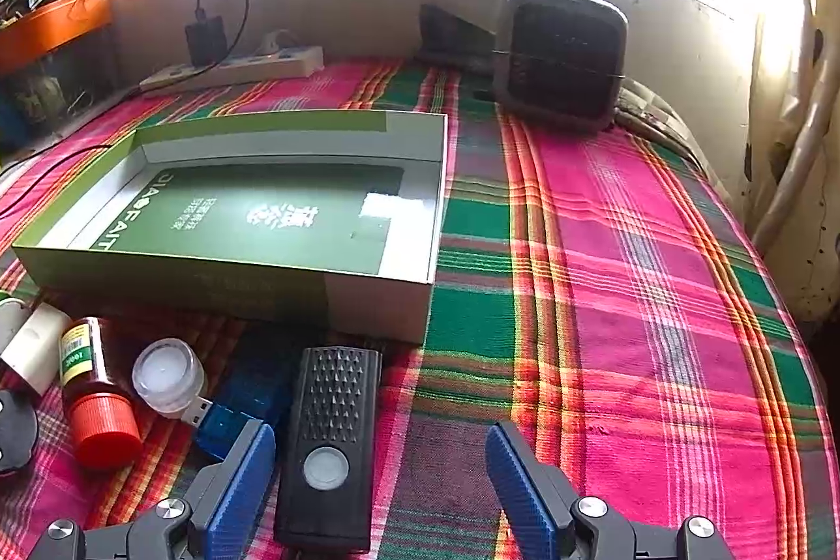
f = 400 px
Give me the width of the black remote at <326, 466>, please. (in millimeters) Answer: 25
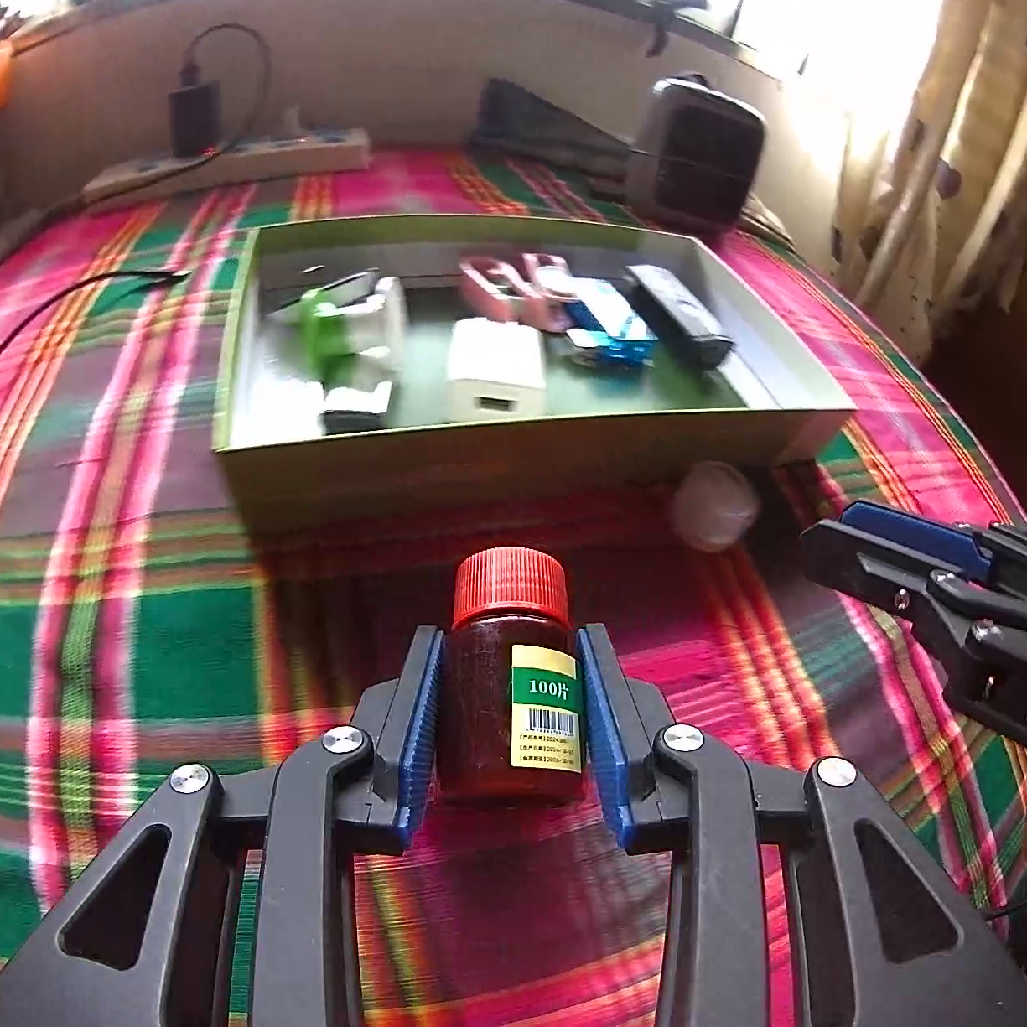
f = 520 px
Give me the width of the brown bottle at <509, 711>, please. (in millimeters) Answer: 28
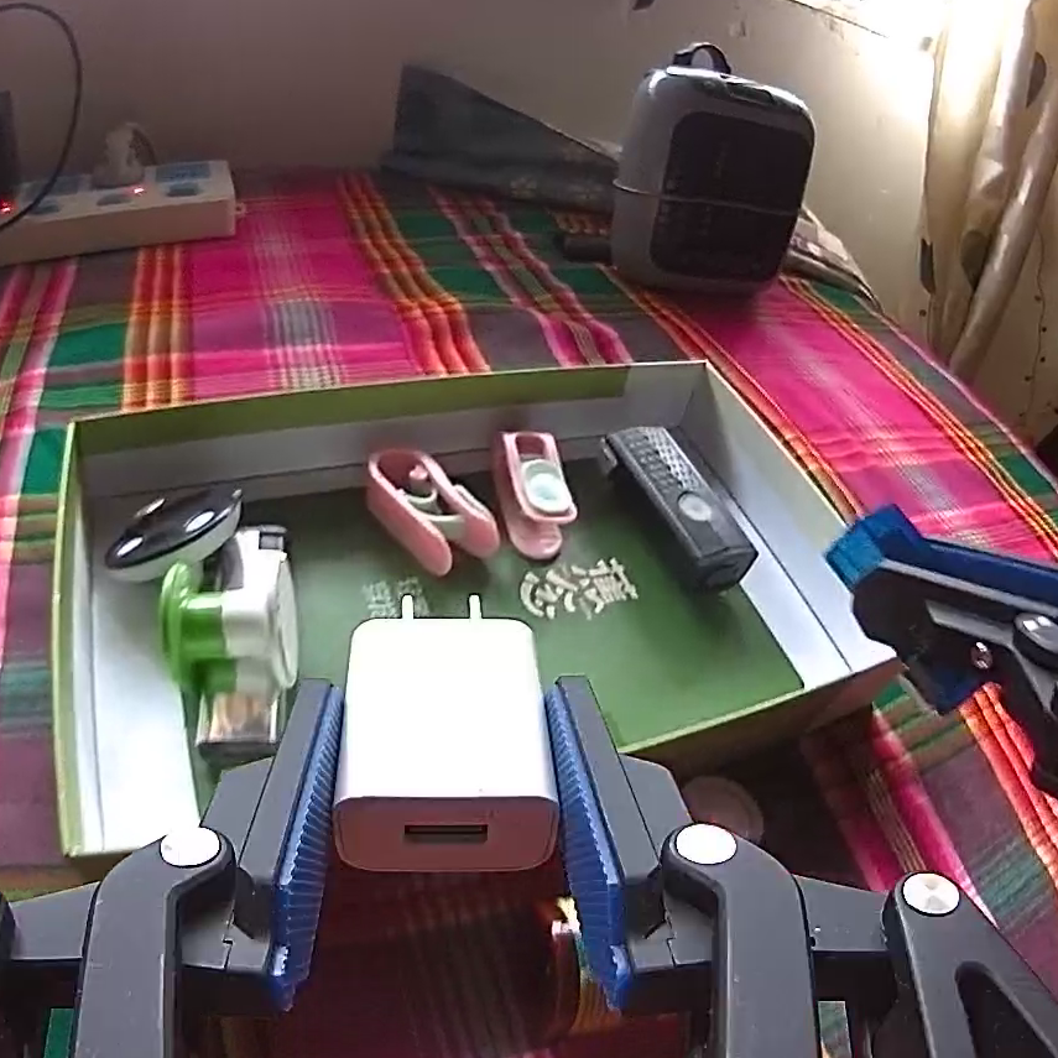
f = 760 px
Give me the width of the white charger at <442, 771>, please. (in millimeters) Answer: 30
